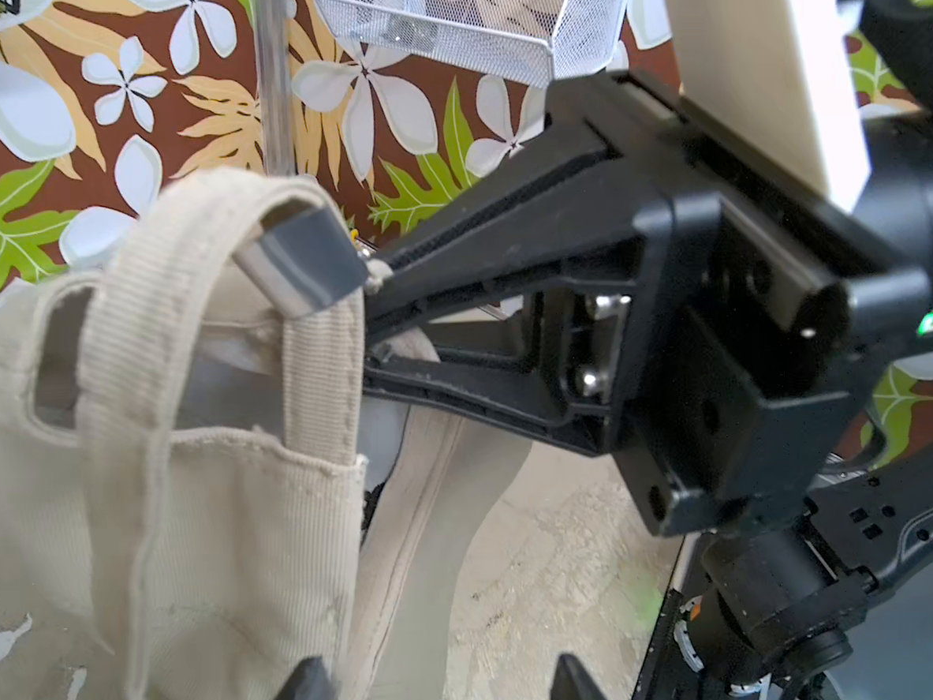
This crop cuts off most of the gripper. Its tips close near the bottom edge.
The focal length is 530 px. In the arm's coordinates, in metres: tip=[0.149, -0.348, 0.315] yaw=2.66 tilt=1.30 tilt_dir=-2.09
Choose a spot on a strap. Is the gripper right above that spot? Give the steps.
Strap: pixel (204, 216)
Spot straight below the gripper: below the picture
Error right in the picture ≈ -0.048 m
Error up in the picture ≈ 0.045 m
Picture right, in the arm's axes = (cos(yaw), sin(yaw)) = (cos(2.66), sin(2.66)) = (-0.886, 0.463)
Picture up, in the arm's axes = (-sin(yaw), cos(yaw)) = (-0.463, -0.886)
Move = error right × picture right + error up × picture up = -0.048 × (-0.886, 0.463) + 0.045 × (-0.463, -0.886) = (0.022, -0.062) m
Goal = tip + move = (0.149, -0.348) + (0.022, -0.062) = (0.171, -0.410) m
Length of the move = √(0.022² + (-0.062)²) = 0.066 m
Lined up (within 0.02 m)? 0.066 ≥ 0.02, so no
